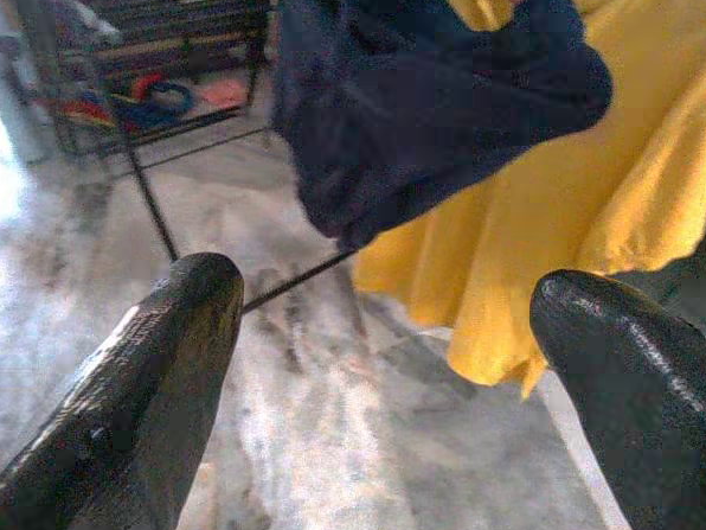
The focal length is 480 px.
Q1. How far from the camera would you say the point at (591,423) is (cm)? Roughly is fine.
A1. 8 centimeters

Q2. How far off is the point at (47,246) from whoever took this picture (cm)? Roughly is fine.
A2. 113 centimeters

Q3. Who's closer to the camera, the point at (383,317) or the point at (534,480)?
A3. the point at (534,480)

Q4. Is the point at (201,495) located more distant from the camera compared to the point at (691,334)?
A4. yes

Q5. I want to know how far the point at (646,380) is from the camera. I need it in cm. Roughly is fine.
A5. 7 centimeters

